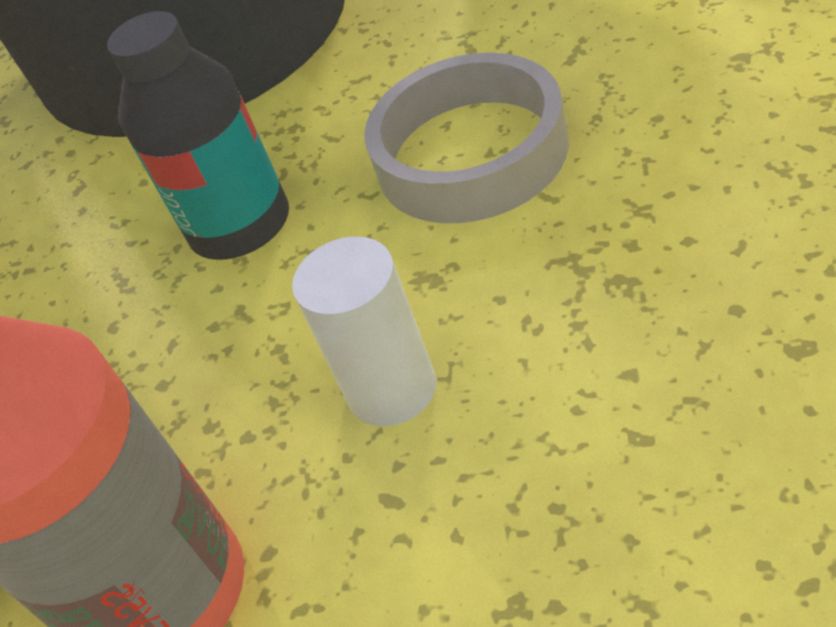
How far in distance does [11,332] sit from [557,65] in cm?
32.4

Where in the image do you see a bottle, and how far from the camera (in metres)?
(196,140), 0.436 metres

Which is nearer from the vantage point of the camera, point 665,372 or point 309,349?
point 665,372

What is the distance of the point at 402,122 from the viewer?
1.656ft

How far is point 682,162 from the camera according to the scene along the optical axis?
45.5 centimetres

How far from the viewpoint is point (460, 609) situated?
13.51 inches

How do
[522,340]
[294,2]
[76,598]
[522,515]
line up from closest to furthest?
1. [76,598]
2. [522,515]
3. [522,340]
4. [294,2]

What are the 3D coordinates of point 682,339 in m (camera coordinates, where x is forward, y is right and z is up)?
(0.393, 0.099, -0.010)

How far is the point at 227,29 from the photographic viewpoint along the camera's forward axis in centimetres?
53.4

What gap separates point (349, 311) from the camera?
35.1 centimetres

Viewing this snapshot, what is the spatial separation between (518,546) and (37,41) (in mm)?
363

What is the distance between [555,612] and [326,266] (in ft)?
0.456

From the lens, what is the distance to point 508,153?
44.9cm

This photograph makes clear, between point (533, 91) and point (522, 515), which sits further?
point (533, 91)

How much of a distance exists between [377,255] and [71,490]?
0.434 ft

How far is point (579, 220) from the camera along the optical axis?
44.7 cm

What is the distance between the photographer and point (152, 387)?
44.3 cm

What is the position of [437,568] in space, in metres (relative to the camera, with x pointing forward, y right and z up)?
(0.355, 0.006, -0.086)
